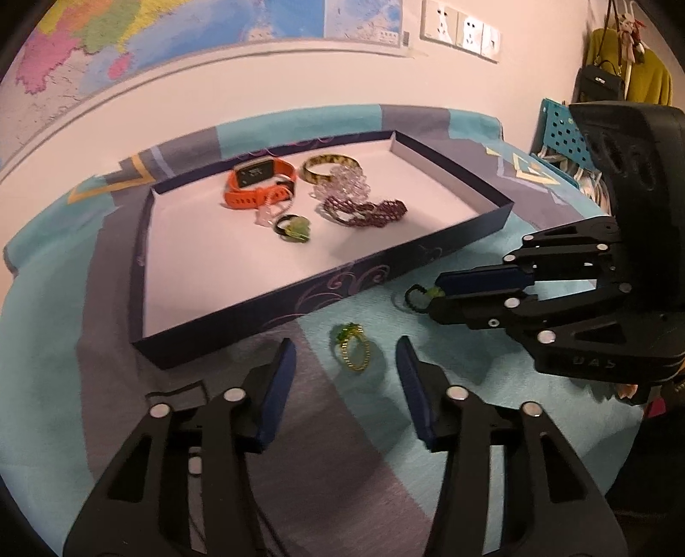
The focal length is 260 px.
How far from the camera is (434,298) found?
13.9cm

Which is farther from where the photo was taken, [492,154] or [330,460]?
[492,154]

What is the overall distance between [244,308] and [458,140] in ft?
1.46

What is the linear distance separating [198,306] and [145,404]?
0.07m

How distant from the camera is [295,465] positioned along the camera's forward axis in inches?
3.75

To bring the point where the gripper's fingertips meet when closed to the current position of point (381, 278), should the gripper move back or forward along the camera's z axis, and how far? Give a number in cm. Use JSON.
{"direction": "forward", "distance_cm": 3.1}

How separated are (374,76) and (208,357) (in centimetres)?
43.2

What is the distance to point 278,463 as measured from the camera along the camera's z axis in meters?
0.10

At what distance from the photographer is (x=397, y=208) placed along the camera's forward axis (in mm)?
213

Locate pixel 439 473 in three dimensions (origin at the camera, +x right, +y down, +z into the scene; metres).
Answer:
(0.044, 0.092, 0.092)

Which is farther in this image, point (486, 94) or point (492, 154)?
point (486, 94)

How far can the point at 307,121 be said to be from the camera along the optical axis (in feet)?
1.05

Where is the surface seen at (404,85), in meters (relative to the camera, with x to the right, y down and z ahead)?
(0.103, -0.329, 0.358)

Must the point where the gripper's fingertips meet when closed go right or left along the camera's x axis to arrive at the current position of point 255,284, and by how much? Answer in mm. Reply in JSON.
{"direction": "left", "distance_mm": 56}

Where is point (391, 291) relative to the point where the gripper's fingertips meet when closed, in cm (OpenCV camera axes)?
(3.0, -2.6, 3.4)

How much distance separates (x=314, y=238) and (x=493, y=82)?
1.994 ft

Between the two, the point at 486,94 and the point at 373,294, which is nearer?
the point at 373,294

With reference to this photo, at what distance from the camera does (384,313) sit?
0.15 m

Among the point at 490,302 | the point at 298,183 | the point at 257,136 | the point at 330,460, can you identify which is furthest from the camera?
the point at 257,136

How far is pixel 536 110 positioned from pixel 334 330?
3.035ft

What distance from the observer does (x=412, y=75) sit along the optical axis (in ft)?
1.14

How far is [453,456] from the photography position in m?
0.05

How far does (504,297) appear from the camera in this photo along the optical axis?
0.373 feet

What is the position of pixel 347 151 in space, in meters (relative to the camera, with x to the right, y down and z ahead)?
(0.003, -0.148, 0.286)

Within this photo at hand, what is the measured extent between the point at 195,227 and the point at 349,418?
0.19 m

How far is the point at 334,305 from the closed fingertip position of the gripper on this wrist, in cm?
3.1

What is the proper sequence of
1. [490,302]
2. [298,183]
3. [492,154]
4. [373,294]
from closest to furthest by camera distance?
[490,302] < [373,294] < [298,183] < [492,154]
